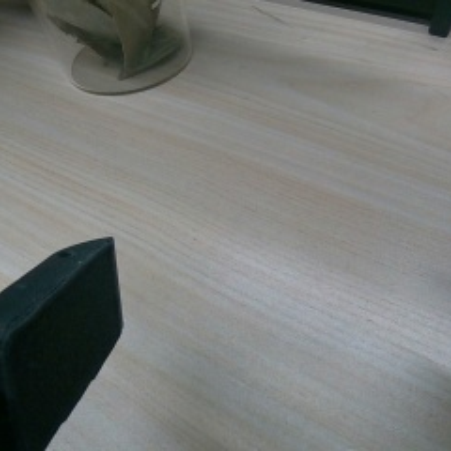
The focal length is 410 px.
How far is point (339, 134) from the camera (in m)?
0.168
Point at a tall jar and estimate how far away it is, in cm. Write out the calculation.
Position in the image: (121, 40)
Edges: (53, 46), (190, 46)
Span in the image = 190 − 53 = 137 px
Actual span ≈ 6.3 cm
Distance from the camera = focal length × actual span ÷ span in the image = 410 × 6.3 ÷ 137 = 18.9 cm
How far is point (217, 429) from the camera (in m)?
0.103
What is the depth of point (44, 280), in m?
0.064
